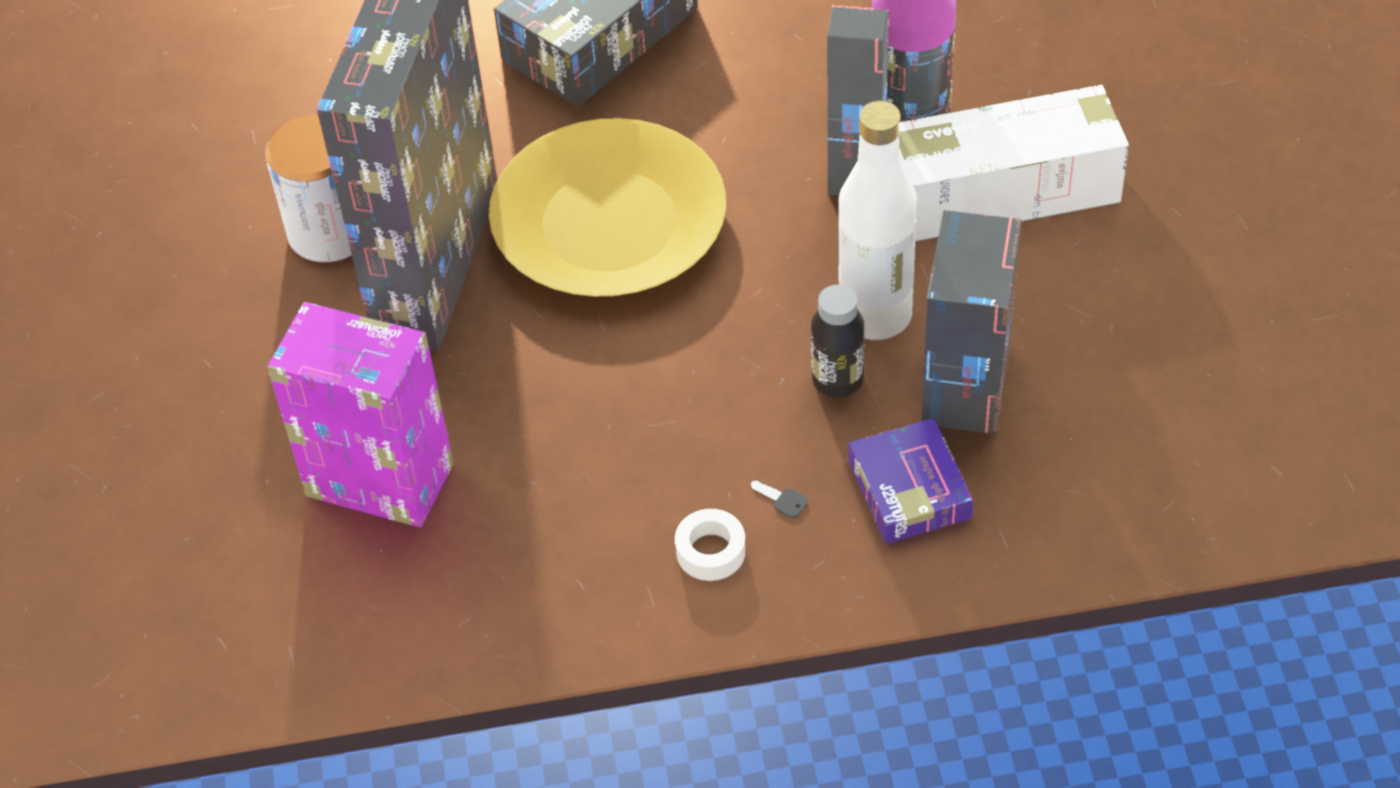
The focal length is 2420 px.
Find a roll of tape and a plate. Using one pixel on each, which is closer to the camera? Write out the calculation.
Roll of tape: pixel (710, 562), depth ≈ 182.8 cm
Plate: pixel (607, 207), depth ≈ 207.2 cm
Depths: 182.8 < 207.2
Closer: roll of tape
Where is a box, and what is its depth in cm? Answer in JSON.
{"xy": [410, 157], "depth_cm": 183.4}
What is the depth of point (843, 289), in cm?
188.3
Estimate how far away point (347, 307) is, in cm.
202.2
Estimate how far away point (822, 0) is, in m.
2.221
